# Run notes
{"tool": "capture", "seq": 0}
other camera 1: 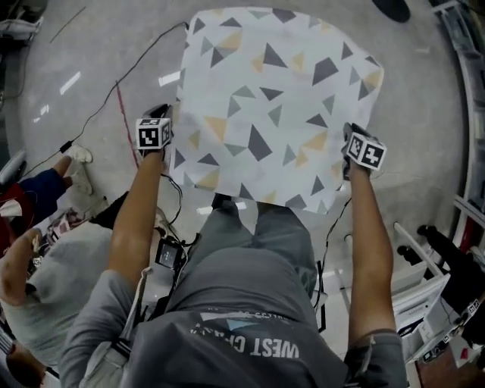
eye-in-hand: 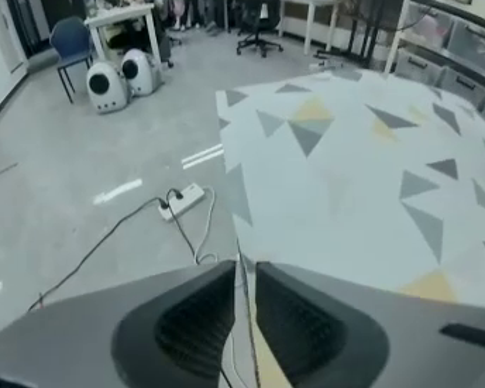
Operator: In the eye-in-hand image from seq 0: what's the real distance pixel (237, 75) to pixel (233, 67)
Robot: About 0.27 m.
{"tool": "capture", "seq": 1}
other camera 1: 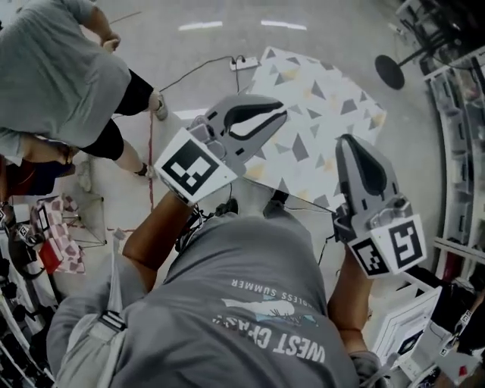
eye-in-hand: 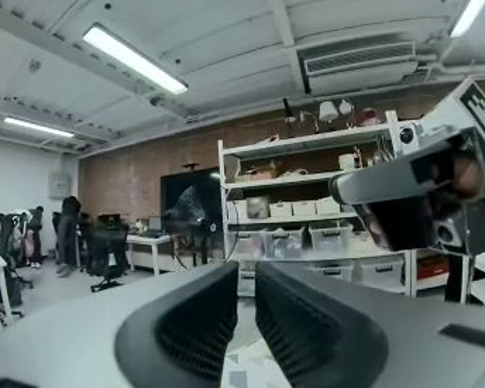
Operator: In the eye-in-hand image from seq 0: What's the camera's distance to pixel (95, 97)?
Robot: About 1.42 m.
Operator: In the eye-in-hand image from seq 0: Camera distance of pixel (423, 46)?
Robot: About 1.21 m.
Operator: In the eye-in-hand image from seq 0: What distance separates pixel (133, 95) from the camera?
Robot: About 1.69 m.
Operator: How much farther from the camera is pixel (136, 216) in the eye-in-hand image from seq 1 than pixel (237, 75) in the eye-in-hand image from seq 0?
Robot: 1.93 m.
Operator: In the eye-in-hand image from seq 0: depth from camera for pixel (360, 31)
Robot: About 2.01 m.
